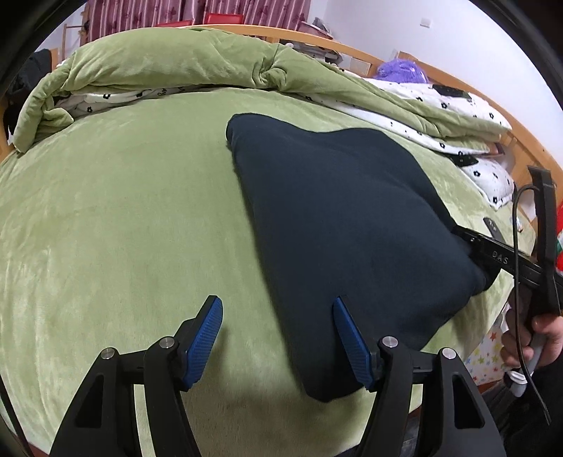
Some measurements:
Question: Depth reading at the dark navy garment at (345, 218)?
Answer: around 6.6 in

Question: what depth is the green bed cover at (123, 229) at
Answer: around 7.2 in

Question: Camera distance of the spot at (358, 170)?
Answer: around 8.4 in

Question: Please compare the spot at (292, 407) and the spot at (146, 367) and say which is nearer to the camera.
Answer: the spot at (146, 367)

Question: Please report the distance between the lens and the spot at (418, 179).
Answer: around 9.1 in

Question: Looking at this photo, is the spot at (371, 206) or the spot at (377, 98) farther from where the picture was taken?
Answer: the spot at (377, 98)

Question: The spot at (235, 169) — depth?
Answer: around 10.3 in

